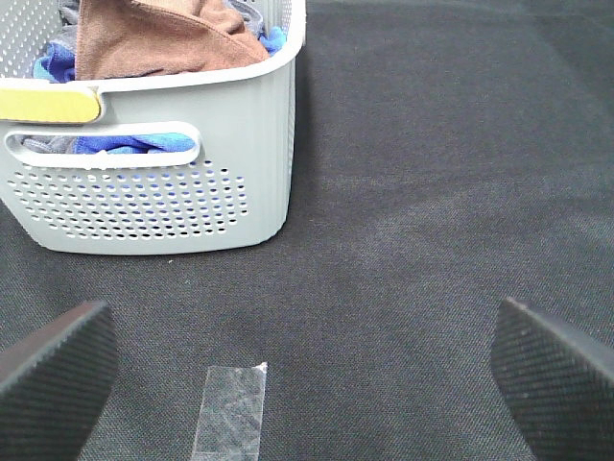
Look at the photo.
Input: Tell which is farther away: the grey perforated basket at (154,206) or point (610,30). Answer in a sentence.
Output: That would be point (610,30).
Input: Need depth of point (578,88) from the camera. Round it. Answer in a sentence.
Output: It's roughly 58 centimetres from the lens.
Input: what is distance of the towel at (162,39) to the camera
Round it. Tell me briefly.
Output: 47 centimetres or so.
